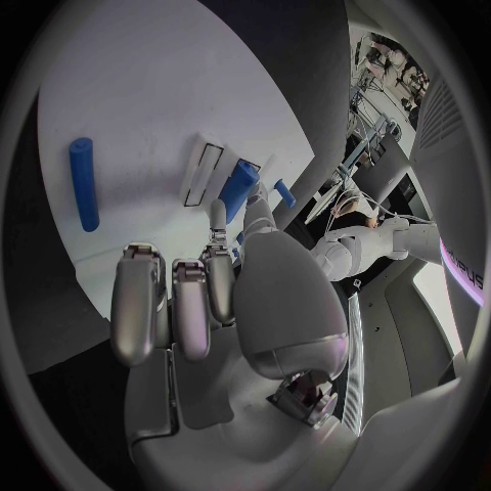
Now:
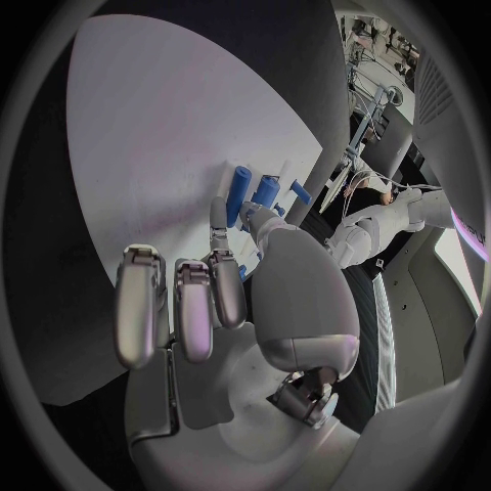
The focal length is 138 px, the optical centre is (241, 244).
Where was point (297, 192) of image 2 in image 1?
[281, 194]
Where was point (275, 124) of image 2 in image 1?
[263, 108]
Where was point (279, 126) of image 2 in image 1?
[268, 112]
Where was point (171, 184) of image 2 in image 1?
[130, 146]
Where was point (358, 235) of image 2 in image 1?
[339, 252]
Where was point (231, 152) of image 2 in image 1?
[206, 125]
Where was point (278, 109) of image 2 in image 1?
[269, 93]
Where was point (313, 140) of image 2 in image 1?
[305, 143]
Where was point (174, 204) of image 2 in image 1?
[133, 170]
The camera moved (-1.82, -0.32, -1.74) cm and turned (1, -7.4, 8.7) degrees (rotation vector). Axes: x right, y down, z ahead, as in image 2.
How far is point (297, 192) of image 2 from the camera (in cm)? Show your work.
Match in image 1: (281, 194)
Lens distortion: too large to triangulate
Depth by eye ≈ 24.2 cm
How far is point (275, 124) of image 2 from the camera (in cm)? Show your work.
Match in image 1: (263, 108)
Lens distortion: too large to triangulate
Depth by eye ≈ 12.9 cm
